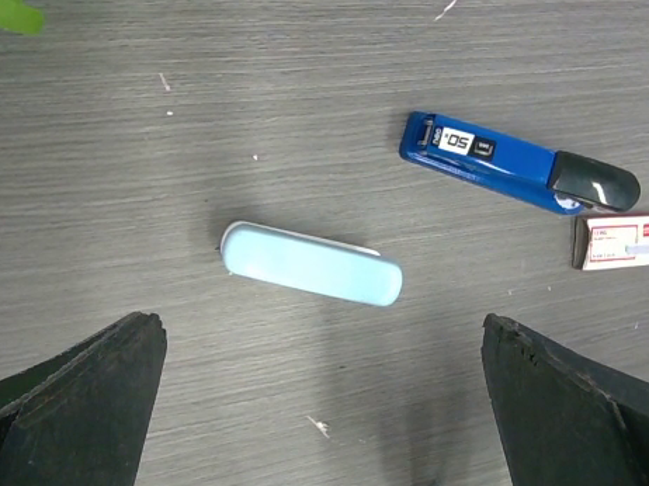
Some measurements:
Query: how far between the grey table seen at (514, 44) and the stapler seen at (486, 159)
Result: 9.9 centimeters
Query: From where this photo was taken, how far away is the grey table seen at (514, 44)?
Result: 37.6 centimeters
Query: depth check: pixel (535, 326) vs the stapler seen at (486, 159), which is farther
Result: pixel (535, 326)
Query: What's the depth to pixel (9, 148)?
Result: 30.3 centimeters
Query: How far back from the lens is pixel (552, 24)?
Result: 38.2 centimeters
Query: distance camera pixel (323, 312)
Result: 36.6 centimeters
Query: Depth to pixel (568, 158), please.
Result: 33.8 centimeters
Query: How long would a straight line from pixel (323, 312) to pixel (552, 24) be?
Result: 25.5 centimeters
